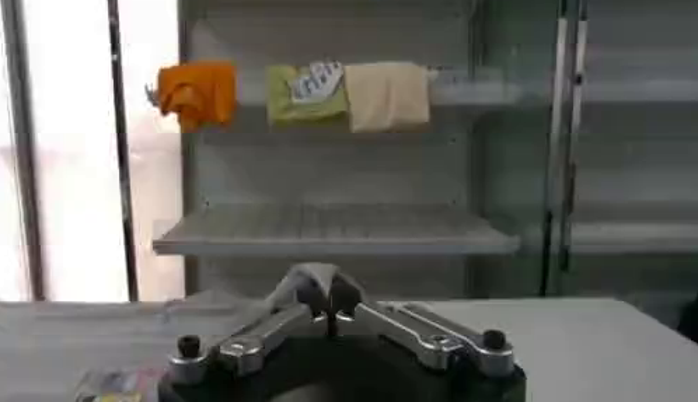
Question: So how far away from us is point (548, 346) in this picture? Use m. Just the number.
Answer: 0.50

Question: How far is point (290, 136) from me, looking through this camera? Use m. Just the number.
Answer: 1.47

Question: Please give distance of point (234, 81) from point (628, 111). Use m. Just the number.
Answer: 1.23

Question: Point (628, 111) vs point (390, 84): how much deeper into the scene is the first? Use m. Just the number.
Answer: 0.42

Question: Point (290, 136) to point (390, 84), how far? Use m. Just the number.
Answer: 0.47

